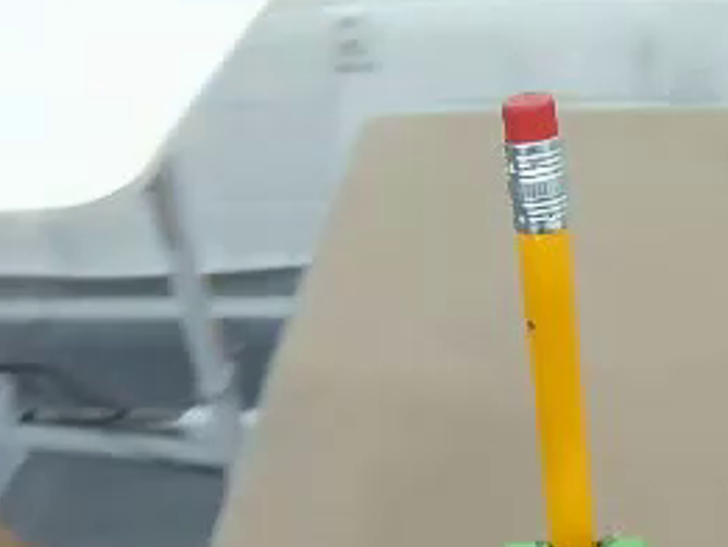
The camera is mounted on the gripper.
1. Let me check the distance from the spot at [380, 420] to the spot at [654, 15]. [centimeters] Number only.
133.3
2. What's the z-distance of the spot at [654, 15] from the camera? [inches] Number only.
64.8
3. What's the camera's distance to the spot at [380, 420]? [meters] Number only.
0.517
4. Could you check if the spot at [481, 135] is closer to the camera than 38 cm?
no
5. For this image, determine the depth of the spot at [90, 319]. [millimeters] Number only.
2206
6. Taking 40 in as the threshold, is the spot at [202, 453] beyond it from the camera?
yes
